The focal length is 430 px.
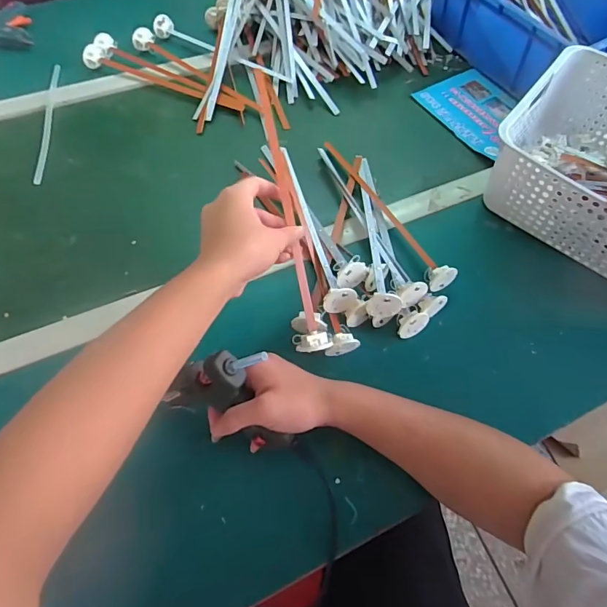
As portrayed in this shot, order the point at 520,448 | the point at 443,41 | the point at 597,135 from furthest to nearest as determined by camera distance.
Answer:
the point at 443,41 > the point at 597,135 > the point at 520,448

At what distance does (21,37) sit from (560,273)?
0.97m

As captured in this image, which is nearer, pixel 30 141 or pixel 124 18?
pixel 30 141

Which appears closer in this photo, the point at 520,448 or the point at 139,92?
the point at 520,448

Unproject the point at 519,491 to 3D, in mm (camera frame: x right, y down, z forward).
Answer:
(186, 159, 366)

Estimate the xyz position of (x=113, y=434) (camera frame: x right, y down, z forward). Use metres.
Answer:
(-0.124, 0.085, 0.310)

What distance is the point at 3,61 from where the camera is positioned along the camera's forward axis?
78.6 centimetres

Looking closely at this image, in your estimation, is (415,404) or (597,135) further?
(597,135)

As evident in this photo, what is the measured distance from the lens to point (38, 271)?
0.57 metres

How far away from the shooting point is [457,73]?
725mm

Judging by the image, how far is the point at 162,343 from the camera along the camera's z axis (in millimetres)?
327

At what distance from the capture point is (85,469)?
11.84 inches

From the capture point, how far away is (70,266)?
573 millimetres

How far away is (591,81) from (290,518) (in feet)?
2.26

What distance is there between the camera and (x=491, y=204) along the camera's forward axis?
21.78 inches

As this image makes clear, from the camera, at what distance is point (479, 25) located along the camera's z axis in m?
0.68

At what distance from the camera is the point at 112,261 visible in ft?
1.87

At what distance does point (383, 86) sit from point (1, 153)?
1.995 ft

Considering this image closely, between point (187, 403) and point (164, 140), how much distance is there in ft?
1.42

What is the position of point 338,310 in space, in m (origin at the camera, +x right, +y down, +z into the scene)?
(0.042, 0.006, 0.481)

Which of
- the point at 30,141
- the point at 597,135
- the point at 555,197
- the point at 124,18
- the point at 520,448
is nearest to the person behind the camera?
the point at 520,448

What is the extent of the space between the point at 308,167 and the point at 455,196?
0.735 feet

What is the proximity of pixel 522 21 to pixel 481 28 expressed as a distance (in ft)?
0.31
